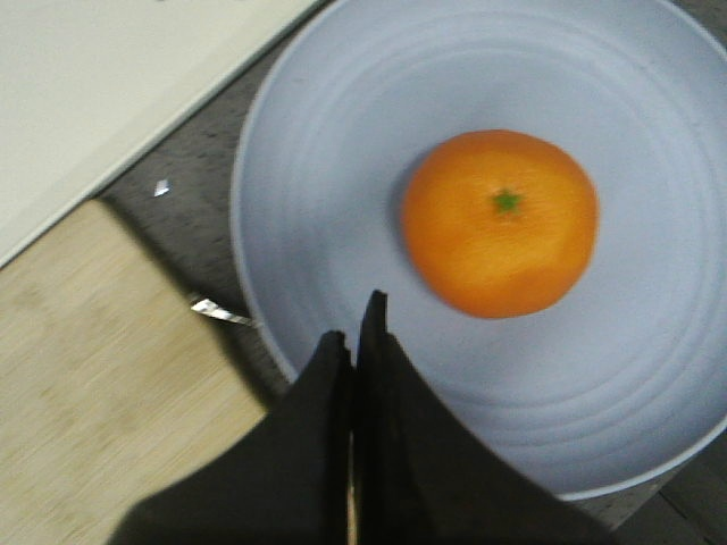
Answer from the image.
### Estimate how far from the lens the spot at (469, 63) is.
Close to 0.255 m.

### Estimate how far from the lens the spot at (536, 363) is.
Close to 0.235 m.

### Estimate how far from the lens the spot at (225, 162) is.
Close to 0.258 m.

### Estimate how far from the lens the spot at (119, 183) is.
Close to 0.260 m.

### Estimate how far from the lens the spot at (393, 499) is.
Close to 0.073 m.

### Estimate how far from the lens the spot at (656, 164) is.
Close to 0.250 m.

